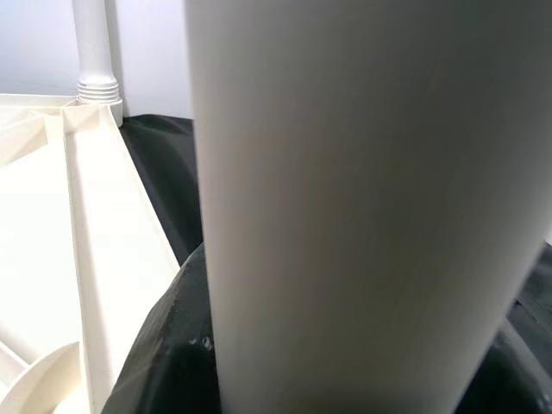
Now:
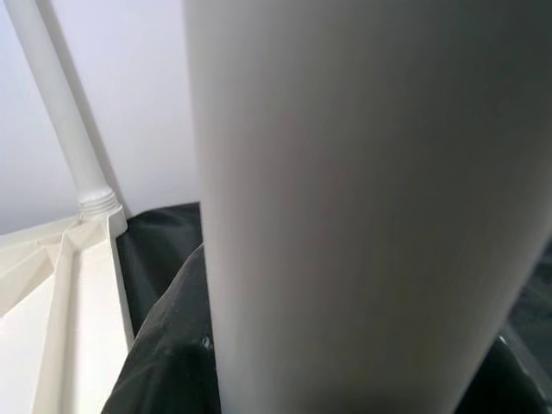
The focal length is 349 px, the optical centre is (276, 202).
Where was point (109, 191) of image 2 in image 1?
[113, 80]
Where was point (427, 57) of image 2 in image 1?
out of view
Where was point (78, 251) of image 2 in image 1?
[72, 131]
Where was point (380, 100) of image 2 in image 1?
out of view
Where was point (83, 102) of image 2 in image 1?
out of view
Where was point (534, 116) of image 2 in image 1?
out of view
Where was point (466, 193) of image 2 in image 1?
out of view
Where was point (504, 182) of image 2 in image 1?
out of view
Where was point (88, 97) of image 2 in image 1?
out of view
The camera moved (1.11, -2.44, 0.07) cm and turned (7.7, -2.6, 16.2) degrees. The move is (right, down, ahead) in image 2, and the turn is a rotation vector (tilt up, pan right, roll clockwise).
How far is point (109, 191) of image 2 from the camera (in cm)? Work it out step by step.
In image 1: (113, 80)
Lens distortion: small
Without the rotation = (113, 80) rotated by (-7.7, 2.6, -16.2) degrees = (116, 177)
Parallax in y = 177 - 191 = -14 px
Pixels from centre = 177 - 202 = -25 px
Depth = (focal length * move down - pixels from centre * move ahead) / parallax = (349 * (-2.44) - (-25) * 0.07) / (-14) = (-851.56 - (-1.75)) / (-14) = -849.81 / (-14) = 60.7 cm
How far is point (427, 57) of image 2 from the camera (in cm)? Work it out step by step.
In image 1: out of view, so can't triangulate
Depth ≈ 4.1 cm
